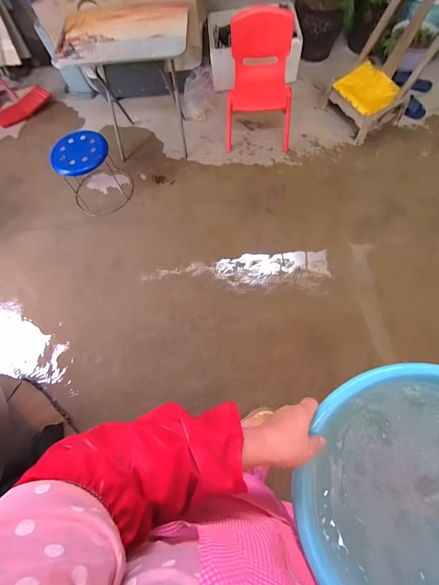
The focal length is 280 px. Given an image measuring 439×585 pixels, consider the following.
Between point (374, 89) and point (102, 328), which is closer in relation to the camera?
point (102, 328)

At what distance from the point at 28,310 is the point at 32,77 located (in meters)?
1.763

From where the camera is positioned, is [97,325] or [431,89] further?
[431,89]

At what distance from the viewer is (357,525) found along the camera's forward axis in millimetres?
398

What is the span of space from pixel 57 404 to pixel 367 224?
1.634m

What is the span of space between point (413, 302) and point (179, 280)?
1062mm

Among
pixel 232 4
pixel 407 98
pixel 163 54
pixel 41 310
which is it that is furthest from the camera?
pixel 232 4

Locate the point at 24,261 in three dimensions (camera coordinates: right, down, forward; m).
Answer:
(-0.985, -0.155, 1.419)

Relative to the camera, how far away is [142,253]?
4.694 ft

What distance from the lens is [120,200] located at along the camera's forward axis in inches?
60.96

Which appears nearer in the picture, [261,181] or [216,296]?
[216,296]

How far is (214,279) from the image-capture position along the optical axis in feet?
4.421

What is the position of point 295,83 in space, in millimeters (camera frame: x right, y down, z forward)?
(494, -1367, 1831)

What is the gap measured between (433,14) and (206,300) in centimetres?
205.6

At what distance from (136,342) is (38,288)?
57.4 cm

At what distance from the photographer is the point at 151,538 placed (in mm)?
301

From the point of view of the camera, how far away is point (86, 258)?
1.417 metres

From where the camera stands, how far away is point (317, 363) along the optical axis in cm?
117.6

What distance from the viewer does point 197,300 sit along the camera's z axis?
1312mm

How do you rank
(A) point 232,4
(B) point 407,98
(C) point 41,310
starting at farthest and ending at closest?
(A) point 232,4 → (B) point 407,98 → (C) point 41,310

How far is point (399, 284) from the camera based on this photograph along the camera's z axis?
1.296 metres

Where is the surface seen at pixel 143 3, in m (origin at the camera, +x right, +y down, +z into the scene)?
(-0.357, -1.346, 1.292)

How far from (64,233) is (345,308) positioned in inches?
55.52
